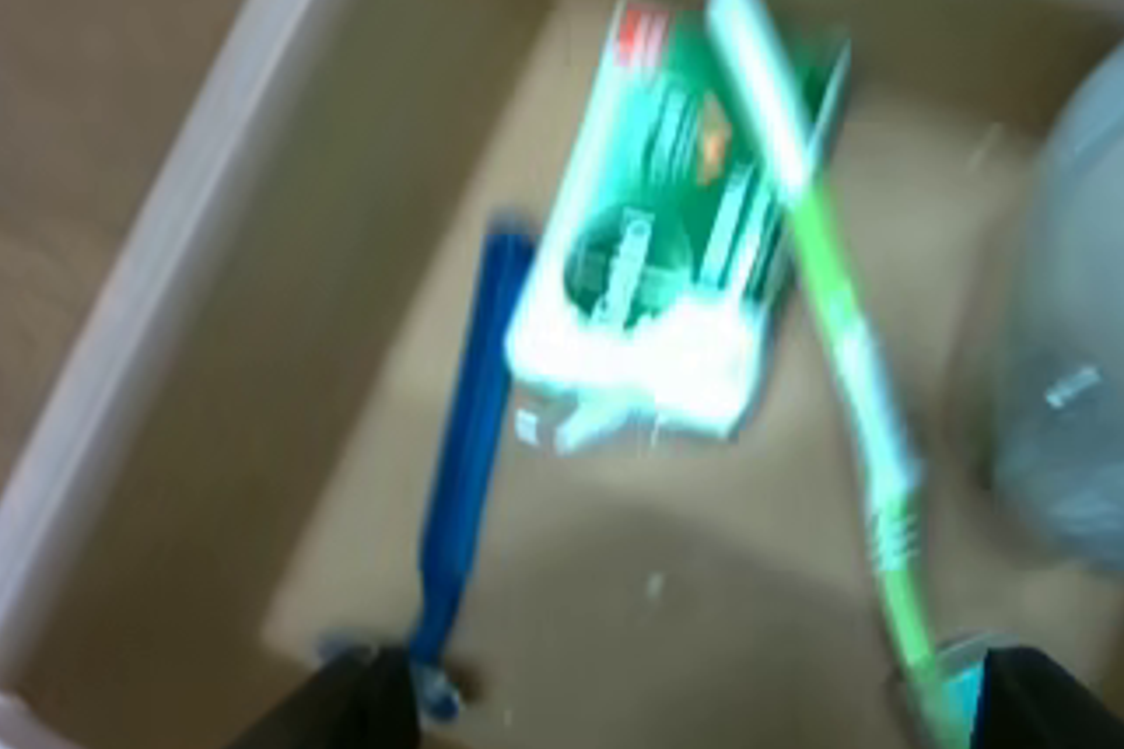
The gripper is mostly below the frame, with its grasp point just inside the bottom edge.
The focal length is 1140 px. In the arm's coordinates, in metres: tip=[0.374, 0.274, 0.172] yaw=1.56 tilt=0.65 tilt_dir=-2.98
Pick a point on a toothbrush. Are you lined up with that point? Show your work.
Toothbrush: pixel (740, 26)
Going straight down, the gripper lands at: (774, 608)
Offset right in the image: about -0.004 m
Offset up in the image: about 0.125 m
Image right, in the arm's axes = (cos(yaw), sin(yaw)) = (cos(1.56), sin(1.56)) = (0.011, 1.000)
Image up, in the arm's axes = (-sin(yaw), cos(yaw)) = (-1.000, 0.011)
Move = offset right * image right + offset up * image up = -0.004 * (0.011, 1.000) + 0.125 * (-1.000, 0.011) = (-0.125, -0.003) m
Goal = tip + move = (0.374, 0.274) + (-0.125, -0.003) = (0.249, 0.271) m
Length of the move = sqrt((-0.125)^2 + (-0.003)^2) = 0.125 m
Lined up (within 0.02 m)? 0.125 >= 0.02, so no
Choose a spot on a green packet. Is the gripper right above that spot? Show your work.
Green packet: pixel (663, 267)
Going straight down, the gripper lands at: (774, 608)
Offset right in the image: about -0.023 m
Offset up in the image: about 0.074 m
Image right, in the arm's axes = (cos(yaw), sin(yaw)) = (cos(1.56), sin(1.56)) = (0.011, 1.000)
Image up, in the arm's axes = (-sin(yaw), cos(yaw)) = (-1.000, 0.011)
Move = offset right * image right + offset up * image up = -0.023 * (0.011, 1.000) + 0.074 * (-1.000, 0.011) = (-0.074, -0.022) m
Goal = tip + move = (0.374, 0.274) + (-0.074, -0.022) = (0.300, 0.252) m
Length of the move = sqrt((-0.074)^2 + (-0.022)^2) = 0.077 m
Lined up (within 0.02 m)? 0.077 >= 0.02, so no
